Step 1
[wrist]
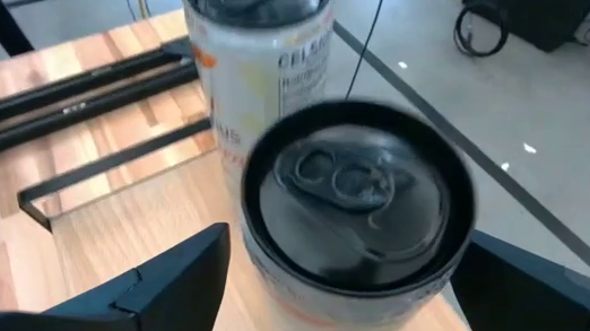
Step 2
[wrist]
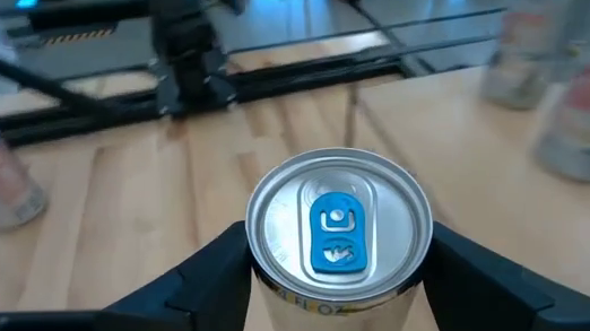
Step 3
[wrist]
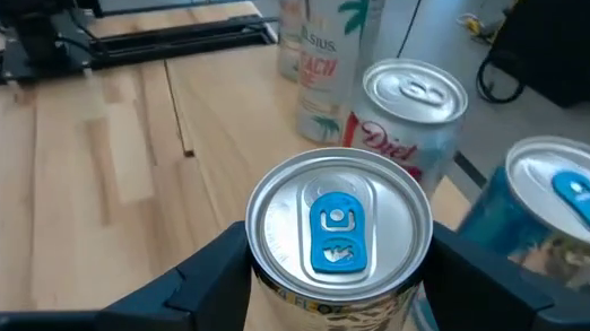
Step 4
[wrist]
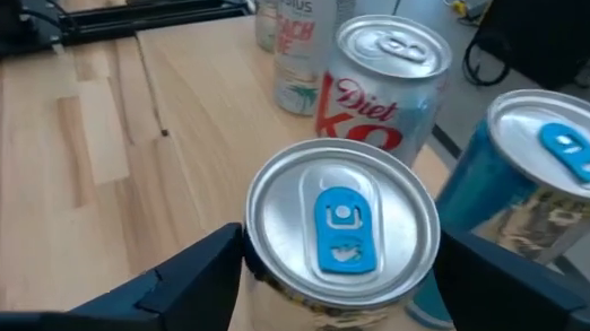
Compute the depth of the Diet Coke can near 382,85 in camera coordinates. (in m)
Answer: 0.16m.
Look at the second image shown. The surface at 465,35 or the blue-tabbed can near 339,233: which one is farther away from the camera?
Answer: The surface at 465,35.
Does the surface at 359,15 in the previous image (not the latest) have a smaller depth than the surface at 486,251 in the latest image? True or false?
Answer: False.
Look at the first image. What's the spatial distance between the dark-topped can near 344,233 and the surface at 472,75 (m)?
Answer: 2.04m.
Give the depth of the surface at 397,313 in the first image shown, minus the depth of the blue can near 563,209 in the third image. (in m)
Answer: -0.04m.
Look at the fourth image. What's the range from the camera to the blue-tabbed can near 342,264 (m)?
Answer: 0.08m.
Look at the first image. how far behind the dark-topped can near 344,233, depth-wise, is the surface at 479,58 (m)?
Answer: 1.86m.
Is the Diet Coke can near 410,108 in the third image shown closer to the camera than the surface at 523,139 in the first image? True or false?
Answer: True.
